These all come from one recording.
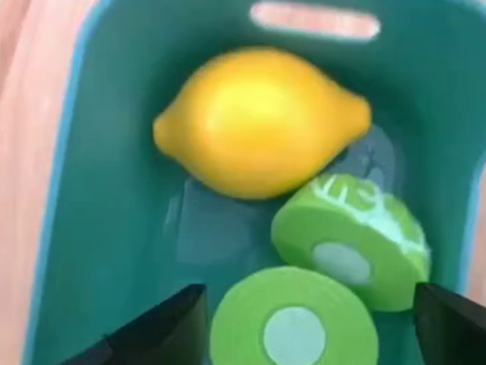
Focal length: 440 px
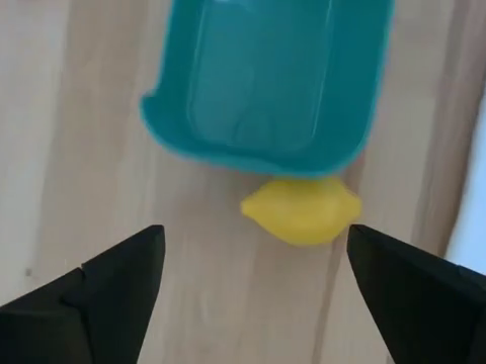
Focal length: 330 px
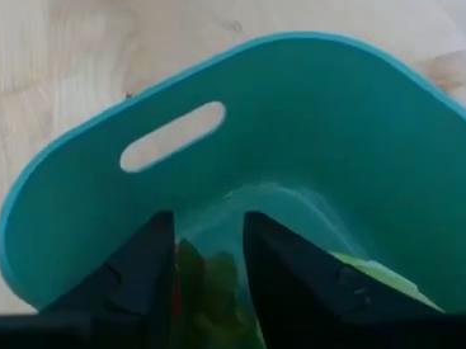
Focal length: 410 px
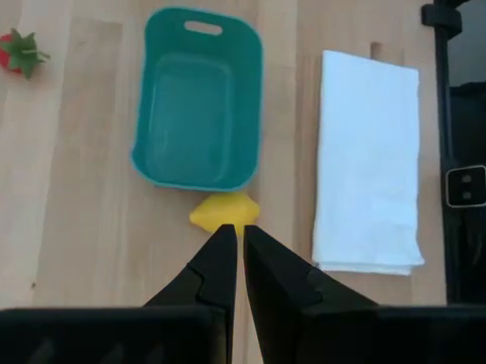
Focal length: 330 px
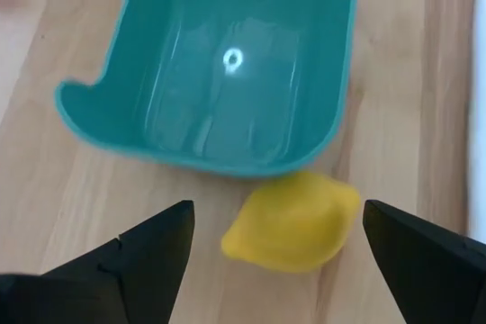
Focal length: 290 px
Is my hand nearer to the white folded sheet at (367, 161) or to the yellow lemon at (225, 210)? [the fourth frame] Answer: yellow lemon
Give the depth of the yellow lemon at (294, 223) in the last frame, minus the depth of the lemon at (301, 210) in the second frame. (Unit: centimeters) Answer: -4.1
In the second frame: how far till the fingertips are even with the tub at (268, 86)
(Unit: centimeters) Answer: 11.0
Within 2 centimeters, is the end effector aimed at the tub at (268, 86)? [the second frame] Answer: Nope.
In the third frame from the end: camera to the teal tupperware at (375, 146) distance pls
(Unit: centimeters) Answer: 11.3
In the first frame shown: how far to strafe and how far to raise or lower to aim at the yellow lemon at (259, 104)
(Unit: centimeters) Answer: left by 1.3, up by 4.6
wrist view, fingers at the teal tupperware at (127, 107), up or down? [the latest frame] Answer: up
